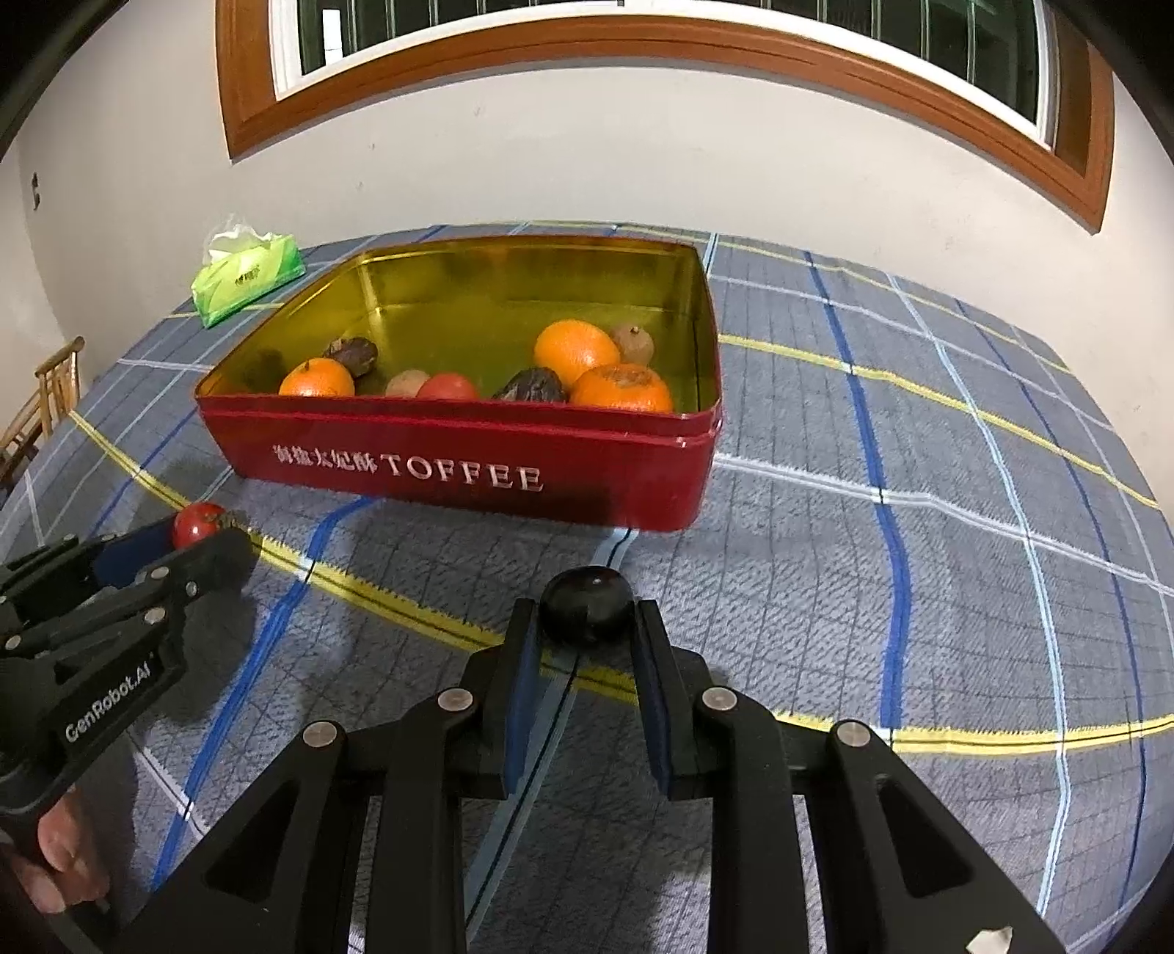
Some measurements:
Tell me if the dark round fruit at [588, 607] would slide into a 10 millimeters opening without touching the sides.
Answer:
Nope
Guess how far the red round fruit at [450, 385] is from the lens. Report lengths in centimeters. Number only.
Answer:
17.3
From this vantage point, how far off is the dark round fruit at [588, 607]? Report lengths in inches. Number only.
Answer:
4.3
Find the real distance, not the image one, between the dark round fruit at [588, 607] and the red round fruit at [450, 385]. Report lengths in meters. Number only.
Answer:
0.112
